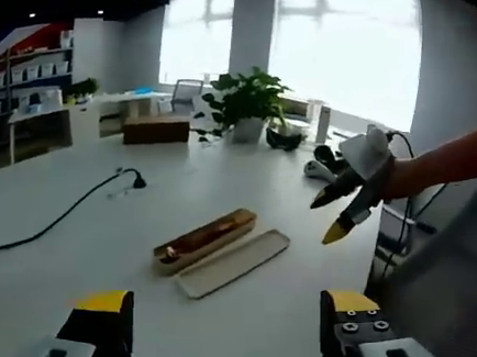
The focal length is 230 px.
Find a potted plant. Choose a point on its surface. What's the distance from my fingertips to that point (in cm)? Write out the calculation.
Where the fingertips would meet: pixel (230, 275), depth ≈ 12.4 cm
Potted plant: pixel (250, 102), depth ≈ 101.8 cm
Forward = object depth - fingertip depth = 101.8 - 12.4 = 89.4 cm
Right of the fingertips ≈ 6.9 cm
Down from the fingertips ≈ -43.4 cm
Straight-line distance = sqrt(forward^2 + right^2 + down^2) = sqrt(89.4^2 + 6.9^2 + (-43.4)^2) = 99.6 cm
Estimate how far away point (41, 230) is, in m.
0.38
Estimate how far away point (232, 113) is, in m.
1.02
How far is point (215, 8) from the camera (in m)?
2.91
